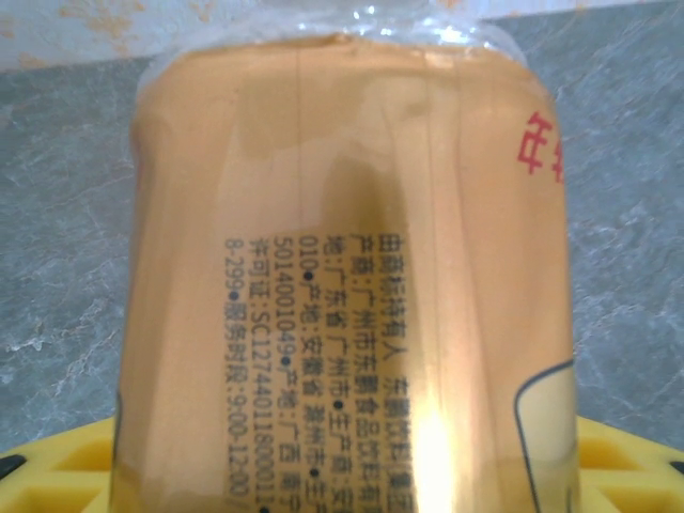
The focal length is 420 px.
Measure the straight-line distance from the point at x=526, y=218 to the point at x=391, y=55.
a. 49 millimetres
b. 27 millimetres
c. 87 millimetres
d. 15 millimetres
b.
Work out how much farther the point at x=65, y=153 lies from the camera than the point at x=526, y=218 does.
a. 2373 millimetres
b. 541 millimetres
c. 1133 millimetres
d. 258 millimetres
d.
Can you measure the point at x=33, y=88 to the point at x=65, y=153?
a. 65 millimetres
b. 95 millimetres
a.
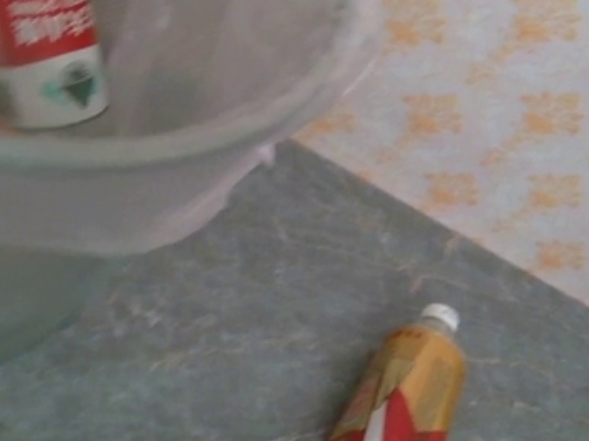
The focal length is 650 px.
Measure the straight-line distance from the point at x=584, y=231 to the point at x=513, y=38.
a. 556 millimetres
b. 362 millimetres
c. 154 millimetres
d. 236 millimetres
d.
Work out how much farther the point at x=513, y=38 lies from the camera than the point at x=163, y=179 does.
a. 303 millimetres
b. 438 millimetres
a.
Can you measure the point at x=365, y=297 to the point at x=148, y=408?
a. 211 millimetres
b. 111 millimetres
a.
